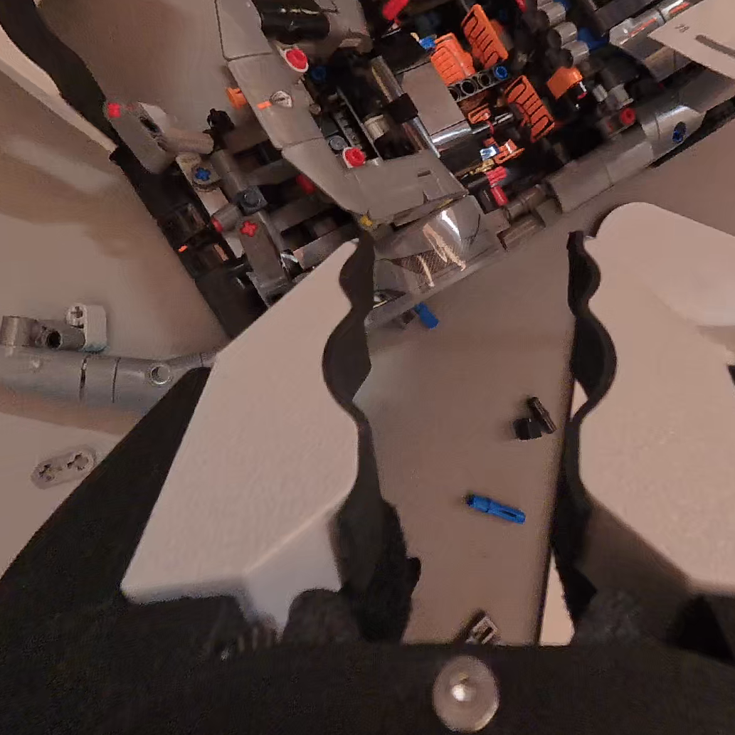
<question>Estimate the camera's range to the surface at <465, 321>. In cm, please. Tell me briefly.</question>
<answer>Close to 23.5 centimeters.</answer>
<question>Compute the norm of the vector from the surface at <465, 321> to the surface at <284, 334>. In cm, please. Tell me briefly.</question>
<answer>About 14.5 centimeters, straight-line.</answer>
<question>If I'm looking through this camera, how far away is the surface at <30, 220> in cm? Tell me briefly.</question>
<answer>Depth: 20.8 centimeters.</answer>
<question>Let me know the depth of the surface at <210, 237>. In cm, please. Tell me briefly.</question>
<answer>About 19.6 centimeters from the camera.</answer>
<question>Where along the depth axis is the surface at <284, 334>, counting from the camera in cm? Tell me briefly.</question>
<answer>Looks like 10.2 centimeters.</answer>
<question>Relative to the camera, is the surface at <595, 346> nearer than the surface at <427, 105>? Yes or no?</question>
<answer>yes</answer>
